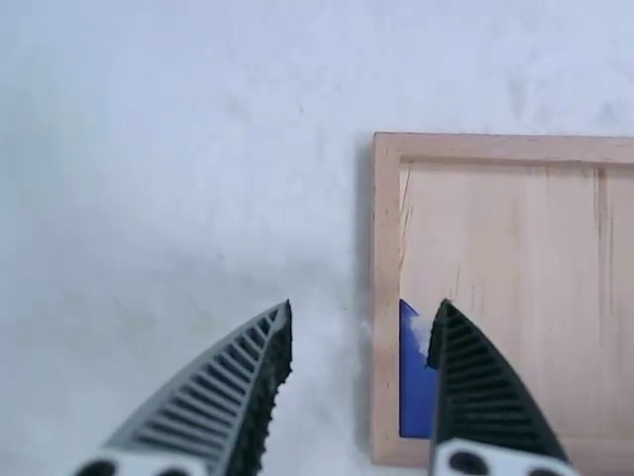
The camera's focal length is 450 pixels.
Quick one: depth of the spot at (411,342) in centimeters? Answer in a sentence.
The distance between the lens and the spot at (411,342) is 15.0 centimeters.
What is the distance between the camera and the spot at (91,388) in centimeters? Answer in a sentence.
The image puts the spot at (91,388) at a depth of 15.9 centimeters.
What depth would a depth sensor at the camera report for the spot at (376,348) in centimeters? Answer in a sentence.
The z-distance from the camera to the spot at (376,348) is 14.9 centimeters.
